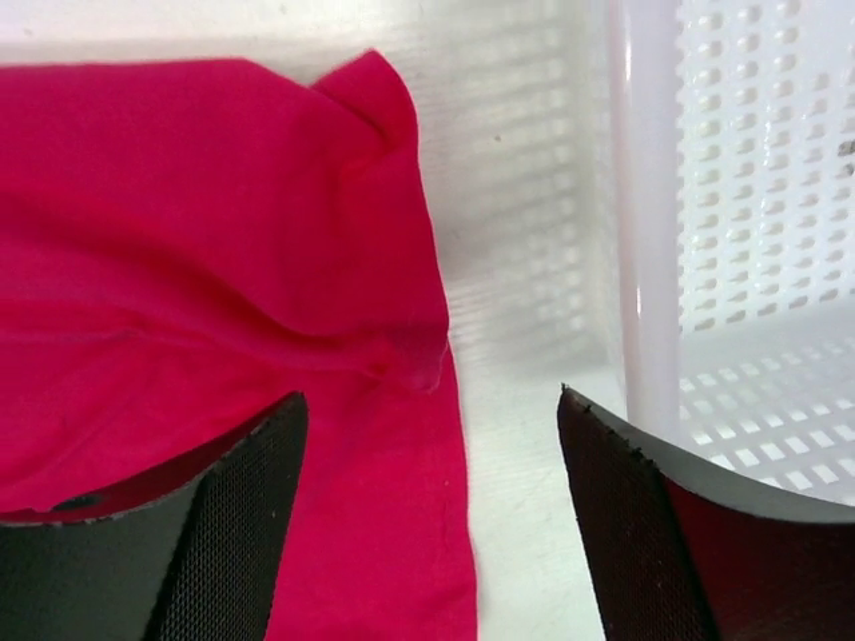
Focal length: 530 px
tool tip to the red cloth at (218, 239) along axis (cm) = 4.9
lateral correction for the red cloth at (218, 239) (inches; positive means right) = -2.7
